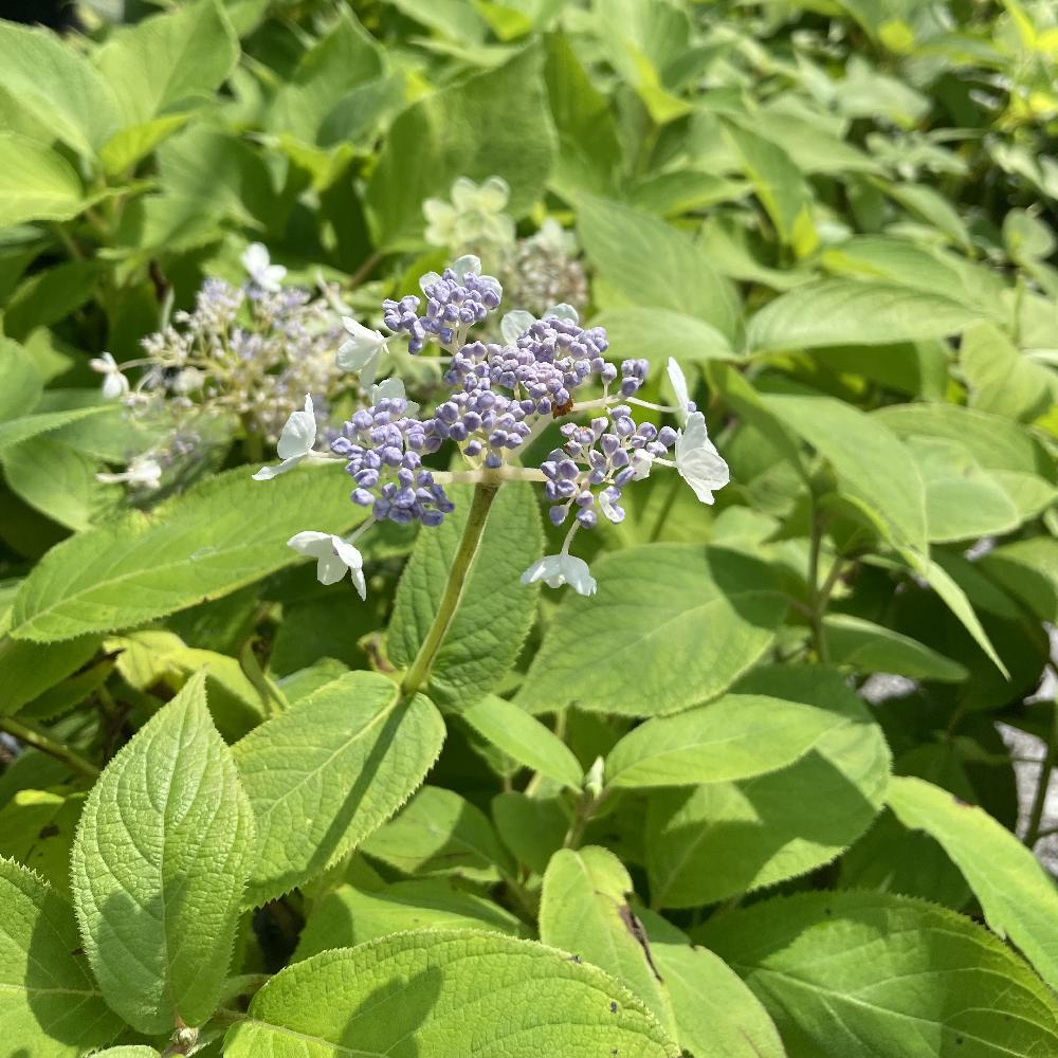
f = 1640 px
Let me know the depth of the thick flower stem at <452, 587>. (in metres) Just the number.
0.412

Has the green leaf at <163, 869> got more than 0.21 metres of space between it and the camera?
yes

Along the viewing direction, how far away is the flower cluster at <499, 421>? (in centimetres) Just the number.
37.9

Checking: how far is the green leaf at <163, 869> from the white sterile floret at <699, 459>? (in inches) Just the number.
6.4

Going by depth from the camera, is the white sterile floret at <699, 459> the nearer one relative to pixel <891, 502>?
yes

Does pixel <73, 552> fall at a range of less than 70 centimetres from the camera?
yes

